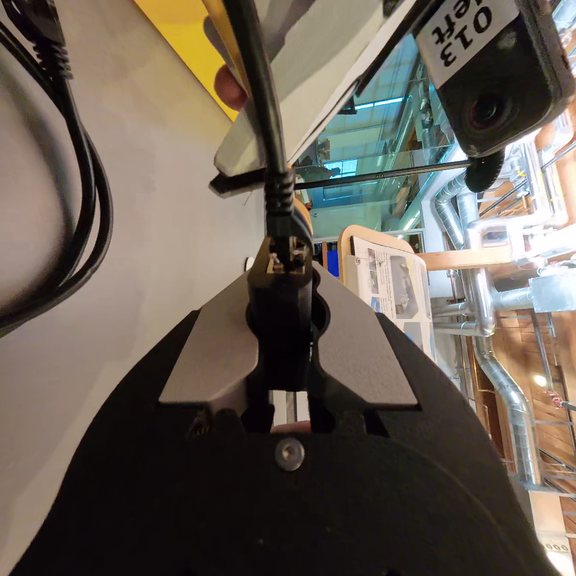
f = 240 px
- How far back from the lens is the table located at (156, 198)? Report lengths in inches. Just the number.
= 7.6
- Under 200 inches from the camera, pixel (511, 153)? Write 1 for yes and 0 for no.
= 1
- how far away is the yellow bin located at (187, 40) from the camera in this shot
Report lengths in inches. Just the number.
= 8.4
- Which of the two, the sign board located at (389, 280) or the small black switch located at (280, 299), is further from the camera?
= sign board
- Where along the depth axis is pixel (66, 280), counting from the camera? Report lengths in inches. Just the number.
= 4.7
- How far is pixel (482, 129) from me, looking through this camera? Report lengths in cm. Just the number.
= 13.1
